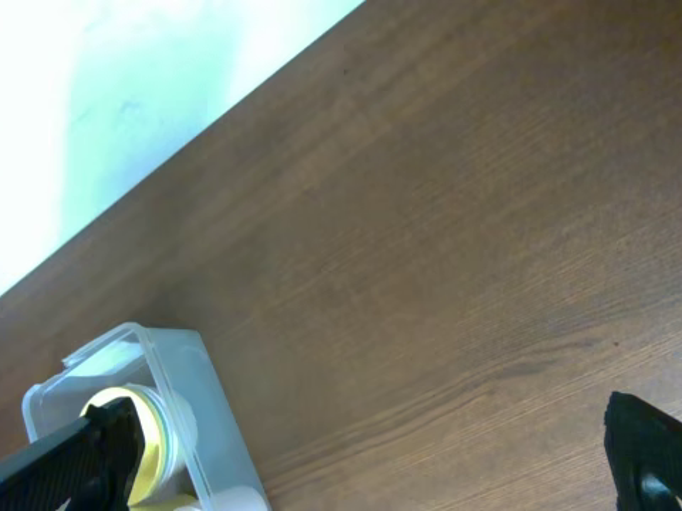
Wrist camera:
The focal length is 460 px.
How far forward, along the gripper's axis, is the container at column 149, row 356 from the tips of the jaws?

Looks like 28.7 centimetres.

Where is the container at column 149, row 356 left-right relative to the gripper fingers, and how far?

Estimate: 20.6 centimetres left.

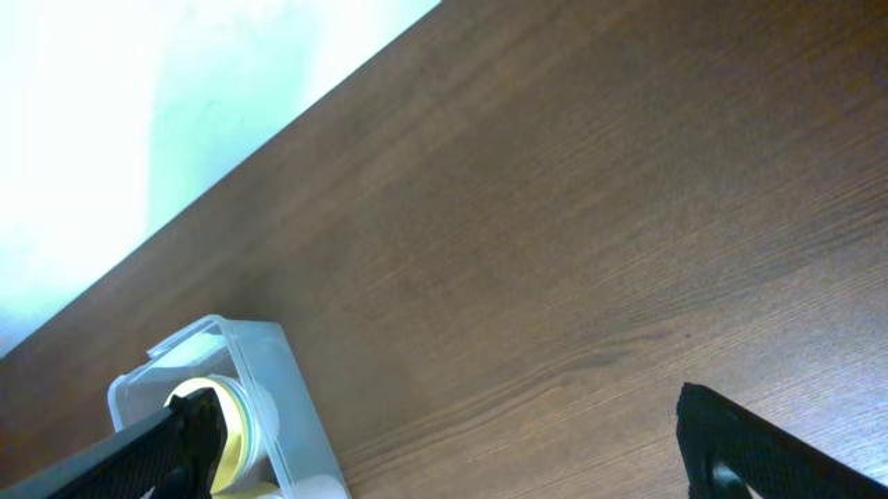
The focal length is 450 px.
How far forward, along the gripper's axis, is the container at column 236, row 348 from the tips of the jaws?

Looks like 29.0 centimetres.

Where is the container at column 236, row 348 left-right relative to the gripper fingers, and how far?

Estimate: 20.4 centimetres left.

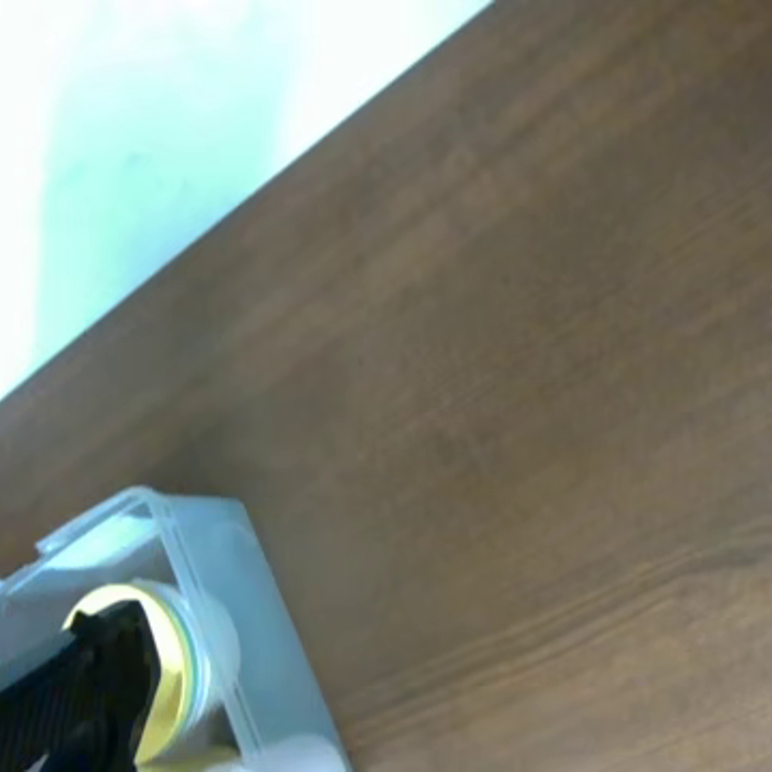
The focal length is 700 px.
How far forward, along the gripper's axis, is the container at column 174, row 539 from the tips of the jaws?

Looks like 29.0 centimetres.

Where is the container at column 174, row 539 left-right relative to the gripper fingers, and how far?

Estimate: 20.4 centimetres left.

